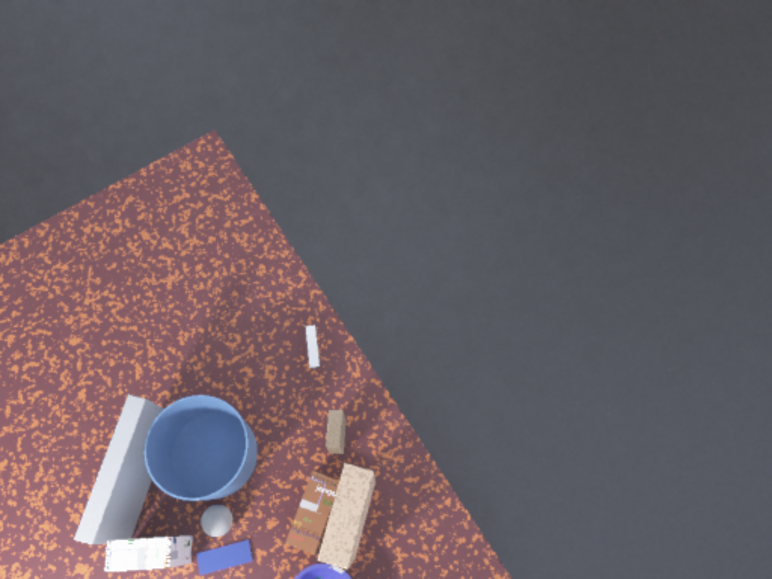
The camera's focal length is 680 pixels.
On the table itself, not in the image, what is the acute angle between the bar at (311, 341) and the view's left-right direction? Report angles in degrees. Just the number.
82
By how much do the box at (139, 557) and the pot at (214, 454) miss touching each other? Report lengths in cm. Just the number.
4
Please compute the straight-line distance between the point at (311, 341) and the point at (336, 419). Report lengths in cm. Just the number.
15
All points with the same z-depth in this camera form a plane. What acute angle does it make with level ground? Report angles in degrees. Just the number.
19
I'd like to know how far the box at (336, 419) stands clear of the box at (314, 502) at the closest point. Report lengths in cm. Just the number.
3
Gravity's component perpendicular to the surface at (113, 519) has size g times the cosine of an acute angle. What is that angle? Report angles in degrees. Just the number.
90
